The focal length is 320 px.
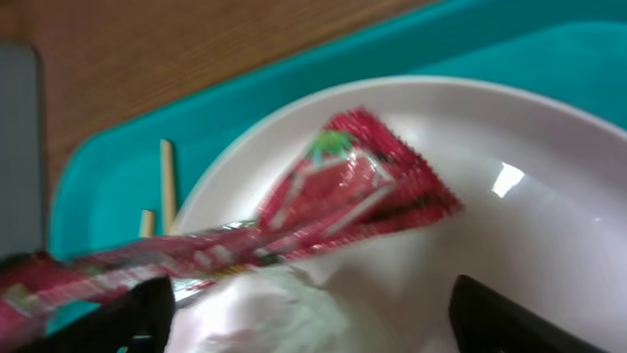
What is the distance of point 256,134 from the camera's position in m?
0.117

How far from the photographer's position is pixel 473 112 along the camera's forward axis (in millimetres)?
94

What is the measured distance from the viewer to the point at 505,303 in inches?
2.83

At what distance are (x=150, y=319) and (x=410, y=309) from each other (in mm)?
80

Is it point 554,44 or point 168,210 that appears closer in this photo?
point 554,44

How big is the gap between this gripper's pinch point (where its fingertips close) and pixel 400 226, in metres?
0.036

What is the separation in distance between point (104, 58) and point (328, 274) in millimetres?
205

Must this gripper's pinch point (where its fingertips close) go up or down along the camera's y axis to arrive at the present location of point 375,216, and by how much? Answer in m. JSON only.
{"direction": "up", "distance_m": 0.021}

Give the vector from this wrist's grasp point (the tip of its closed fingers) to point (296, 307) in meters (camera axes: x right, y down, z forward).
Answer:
(-0.005, 0.016, 0.026)

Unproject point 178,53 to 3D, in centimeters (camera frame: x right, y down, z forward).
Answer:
(-7.4, -6.9, 17.8)

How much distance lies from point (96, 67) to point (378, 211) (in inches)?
8.50

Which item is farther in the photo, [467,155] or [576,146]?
[467,155]

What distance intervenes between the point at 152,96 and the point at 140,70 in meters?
0.022

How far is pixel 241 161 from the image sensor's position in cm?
12.1

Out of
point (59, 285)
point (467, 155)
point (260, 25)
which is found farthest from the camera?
point (260, 25)

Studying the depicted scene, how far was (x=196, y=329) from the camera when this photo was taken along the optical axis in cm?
13.0

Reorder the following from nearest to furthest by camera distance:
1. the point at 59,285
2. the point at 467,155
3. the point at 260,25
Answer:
the point at 59,285 → the point at 467,155 → the point at 260,25

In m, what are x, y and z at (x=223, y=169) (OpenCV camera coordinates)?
(-0.033, -0.002, 0.123)

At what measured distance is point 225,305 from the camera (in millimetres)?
130

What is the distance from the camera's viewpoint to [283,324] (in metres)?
0.123

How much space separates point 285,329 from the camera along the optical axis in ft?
0.401

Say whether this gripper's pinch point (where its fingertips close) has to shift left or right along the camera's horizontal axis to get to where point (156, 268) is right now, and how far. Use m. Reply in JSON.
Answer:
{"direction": "left", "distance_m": 0.040}

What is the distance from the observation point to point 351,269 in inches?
4.58

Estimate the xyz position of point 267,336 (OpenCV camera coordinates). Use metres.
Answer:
(-0.017, 0.064, 0.125)

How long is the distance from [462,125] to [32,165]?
0.279 meters

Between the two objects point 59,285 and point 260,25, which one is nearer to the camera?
point 59,285

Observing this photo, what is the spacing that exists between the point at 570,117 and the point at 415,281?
65 millimetres
